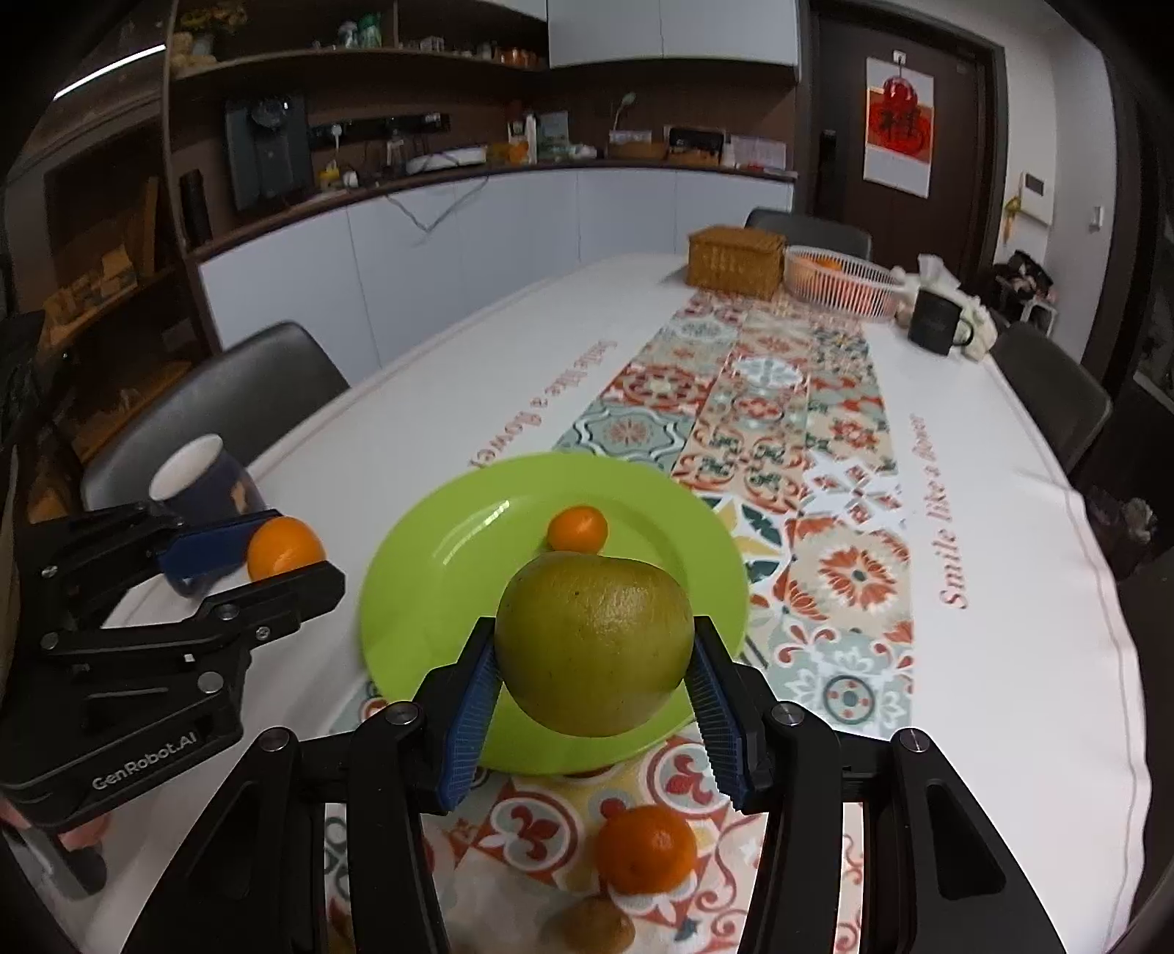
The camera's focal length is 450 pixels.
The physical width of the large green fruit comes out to four centimetres.
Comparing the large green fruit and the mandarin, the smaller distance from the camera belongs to the large green fruit.
